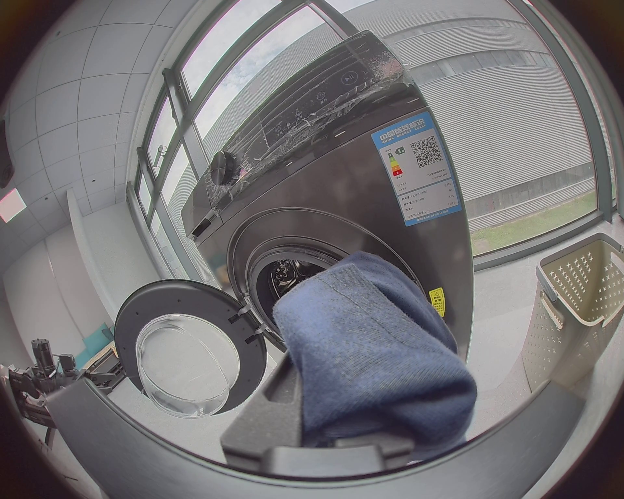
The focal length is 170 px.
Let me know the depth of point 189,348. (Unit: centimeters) 30.0 centimeters.
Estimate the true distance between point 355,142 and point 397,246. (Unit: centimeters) 13.0 centimeters.
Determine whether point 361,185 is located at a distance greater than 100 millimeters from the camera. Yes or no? Yes.
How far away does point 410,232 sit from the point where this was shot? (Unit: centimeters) 17.8 centimeters.
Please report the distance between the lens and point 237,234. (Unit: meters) 0.323 meters.
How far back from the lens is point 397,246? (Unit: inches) 7.6 inches.
